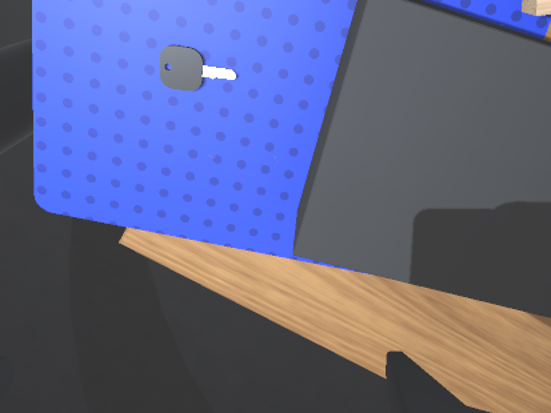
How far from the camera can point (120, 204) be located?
1.290 feet

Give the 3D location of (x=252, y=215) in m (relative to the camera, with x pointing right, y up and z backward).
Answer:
(-0.015, -0.006, -0.389)

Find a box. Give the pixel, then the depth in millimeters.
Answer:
(498, 161), 292 millimeters

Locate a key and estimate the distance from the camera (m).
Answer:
(187,68), 0.348 m

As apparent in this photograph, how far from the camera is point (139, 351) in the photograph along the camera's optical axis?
57.48 inches

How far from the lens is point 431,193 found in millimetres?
302

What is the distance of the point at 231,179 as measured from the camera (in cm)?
37.9

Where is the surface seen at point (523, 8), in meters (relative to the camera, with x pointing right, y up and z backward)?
(0.143, 0.114, -0.317)

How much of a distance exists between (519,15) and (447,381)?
0.919 feet

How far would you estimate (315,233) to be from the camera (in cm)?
31.8

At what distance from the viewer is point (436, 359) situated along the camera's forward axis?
16.86 inches

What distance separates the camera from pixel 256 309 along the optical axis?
42.1cm

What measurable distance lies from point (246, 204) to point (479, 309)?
0.629ft

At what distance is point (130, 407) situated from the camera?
154.3cm
